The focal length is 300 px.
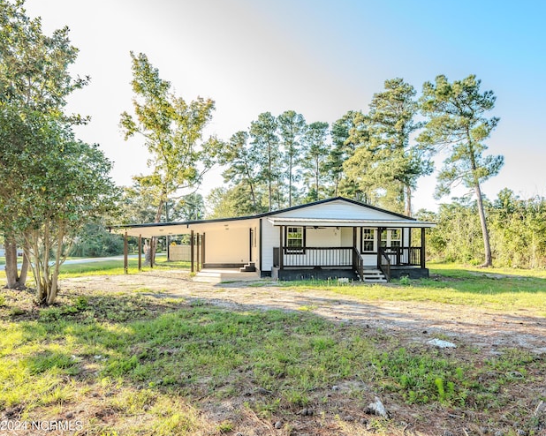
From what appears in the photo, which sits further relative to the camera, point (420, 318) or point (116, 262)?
point (116, 262)

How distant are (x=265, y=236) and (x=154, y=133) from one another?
12581 millimetres

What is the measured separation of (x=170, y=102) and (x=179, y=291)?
16238 millimetres

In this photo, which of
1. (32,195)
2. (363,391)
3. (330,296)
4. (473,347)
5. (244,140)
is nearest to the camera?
(363,391)

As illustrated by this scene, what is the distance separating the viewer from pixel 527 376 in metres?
3.07

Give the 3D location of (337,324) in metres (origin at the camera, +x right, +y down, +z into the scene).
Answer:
(1.08, 1.80, 5.09)

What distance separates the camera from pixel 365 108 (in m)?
27.3

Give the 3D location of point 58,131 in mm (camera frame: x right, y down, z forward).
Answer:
(-4404, -1789, 6171)

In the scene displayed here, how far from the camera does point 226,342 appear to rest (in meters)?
4.16

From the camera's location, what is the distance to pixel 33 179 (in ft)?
18.7

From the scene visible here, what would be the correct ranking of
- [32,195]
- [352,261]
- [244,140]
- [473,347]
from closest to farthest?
[473,347] → [32,195] → [352,261] → [244,140]

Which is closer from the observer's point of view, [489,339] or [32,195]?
[489,339]

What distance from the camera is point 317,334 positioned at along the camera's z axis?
455 centimetres

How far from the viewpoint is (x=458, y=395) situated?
2.72 m

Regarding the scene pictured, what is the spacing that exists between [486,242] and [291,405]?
1940 cm

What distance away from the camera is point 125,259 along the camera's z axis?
1488cm

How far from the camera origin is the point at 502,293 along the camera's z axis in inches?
330

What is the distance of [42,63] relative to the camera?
8816 millimetres

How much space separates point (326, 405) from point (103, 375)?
229 cm

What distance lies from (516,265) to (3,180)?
22049 mm

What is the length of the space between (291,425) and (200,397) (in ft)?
2.93

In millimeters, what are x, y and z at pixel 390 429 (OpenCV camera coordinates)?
(886, 1591, 2256)

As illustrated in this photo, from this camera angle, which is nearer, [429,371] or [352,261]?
[429,371]
